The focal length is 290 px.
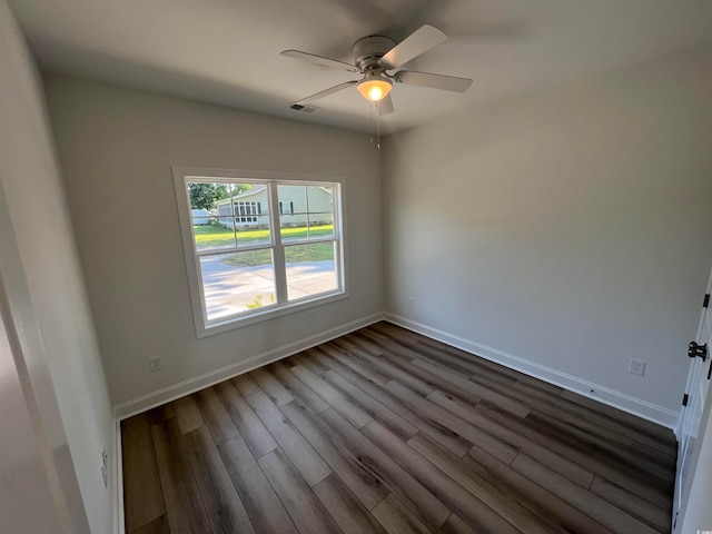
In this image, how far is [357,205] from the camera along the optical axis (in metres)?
3.63

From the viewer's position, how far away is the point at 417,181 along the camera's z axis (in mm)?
3412

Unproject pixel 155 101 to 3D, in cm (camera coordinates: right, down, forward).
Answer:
(-152, -125, 223)

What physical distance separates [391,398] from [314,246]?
182 centimetres

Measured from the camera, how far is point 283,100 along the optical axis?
2473 mm

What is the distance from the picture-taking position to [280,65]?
189 centimetres

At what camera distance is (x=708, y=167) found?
5.90ft

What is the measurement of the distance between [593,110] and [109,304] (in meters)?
3.84

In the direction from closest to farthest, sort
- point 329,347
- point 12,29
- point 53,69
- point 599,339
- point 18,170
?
point 18,170 < point 12,29 < point 53,69 < point 599,339 < point 329,347

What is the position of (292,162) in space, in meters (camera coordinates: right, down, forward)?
(-0.65, -1.06, 3.01)

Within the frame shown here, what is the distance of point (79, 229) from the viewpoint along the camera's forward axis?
2.03 metres

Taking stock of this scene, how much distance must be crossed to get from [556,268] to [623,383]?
97 centimetres

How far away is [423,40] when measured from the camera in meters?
1.32

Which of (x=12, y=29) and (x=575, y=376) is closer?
(x=12, y=29)

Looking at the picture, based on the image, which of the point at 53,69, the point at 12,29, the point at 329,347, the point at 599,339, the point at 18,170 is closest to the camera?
the point at 18,170

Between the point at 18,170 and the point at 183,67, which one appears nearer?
the point at 18,170

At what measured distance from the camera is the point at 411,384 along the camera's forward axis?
266 centimetres

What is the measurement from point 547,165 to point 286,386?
2.94 m

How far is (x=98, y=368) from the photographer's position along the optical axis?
75.0 inches

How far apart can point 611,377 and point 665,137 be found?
1756 mm

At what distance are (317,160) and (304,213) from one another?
582mm

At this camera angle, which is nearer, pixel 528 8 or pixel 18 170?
pixel 18 170

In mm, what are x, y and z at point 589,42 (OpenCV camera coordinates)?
(1351, -1299, 1707)
